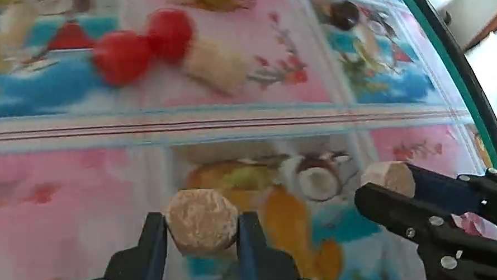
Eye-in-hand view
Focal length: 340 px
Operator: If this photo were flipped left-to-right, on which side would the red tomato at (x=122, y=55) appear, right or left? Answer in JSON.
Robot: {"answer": "right"}
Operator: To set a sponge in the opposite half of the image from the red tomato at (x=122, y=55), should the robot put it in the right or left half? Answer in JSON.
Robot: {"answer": "right"}
